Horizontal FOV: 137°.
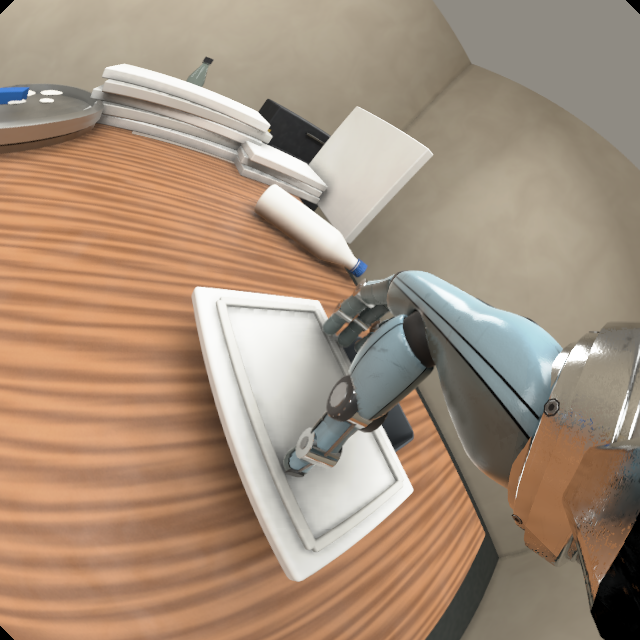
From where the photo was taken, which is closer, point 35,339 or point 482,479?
point 35,339

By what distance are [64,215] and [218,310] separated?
0.26 meters

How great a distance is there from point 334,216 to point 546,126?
2.17 meters

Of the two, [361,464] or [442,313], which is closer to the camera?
[442,313]

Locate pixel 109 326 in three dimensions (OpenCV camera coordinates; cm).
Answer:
(-18.4, 0.6, 18.2)

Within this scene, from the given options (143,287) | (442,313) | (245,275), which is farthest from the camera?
(245,275)

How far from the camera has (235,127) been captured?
1.682 ft

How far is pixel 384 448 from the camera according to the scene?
0.663 feet

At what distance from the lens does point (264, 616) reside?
0.10m

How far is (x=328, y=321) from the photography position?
0.24 metres

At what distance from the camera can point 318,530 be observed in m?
0.13

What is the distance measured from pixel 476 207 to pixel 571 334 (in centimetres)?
115.3

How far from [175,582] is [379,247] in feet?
8.02

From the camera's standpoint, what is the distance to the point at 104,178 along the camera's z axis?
0.27 meters

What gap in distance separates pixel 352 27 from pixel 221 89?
1.08 meters

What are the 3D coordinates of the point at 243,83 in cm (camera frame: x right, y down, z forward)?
(-53.4, -164.9, 128.8)

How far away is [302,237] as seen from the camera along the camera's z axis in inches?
18.23

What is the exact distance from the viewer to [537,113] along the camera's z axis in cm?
115.7

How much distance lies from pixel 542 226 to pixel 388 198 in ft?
5.22

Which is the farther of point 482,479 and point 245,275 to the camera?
point 482,479

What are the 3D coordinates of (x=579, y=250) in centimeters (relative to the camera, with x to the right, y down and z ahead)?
(171.4, -45.9, 112.2)

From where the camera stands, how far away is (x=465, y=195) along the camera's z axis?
5.652 feet

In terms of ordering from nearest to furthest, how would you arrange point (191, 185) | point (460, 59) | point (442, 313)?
point (442, 313) < point (191, 185) < point (460, 59)
